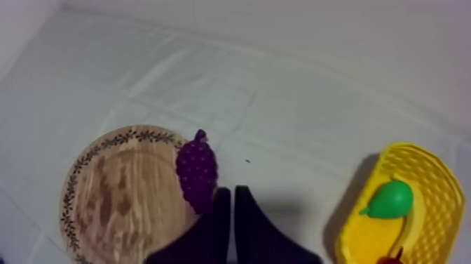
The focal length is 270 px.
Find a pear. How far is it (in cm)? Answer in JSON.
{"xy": [389, 201], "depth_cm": 36.4}
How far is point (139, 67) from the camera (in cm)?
55.2
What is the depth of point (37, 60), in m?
0.593
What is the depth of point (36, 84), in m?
0.554
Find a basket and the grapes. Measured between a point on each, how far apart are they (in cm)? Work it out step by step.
Basket: pixel (427, 175), depth: about 37.2 cm
Grapes: pixel (197, 172), depth: about 38.8 cm
Difference across the image: about 37.2 cm
Depth difference = 38.8 - 37.2 = 1.6 cm
Total distance = sqrt(difference across the image^2 + depth difference^2) = sqrt(37.2^2 + 1.6^2) = 37.2 cm
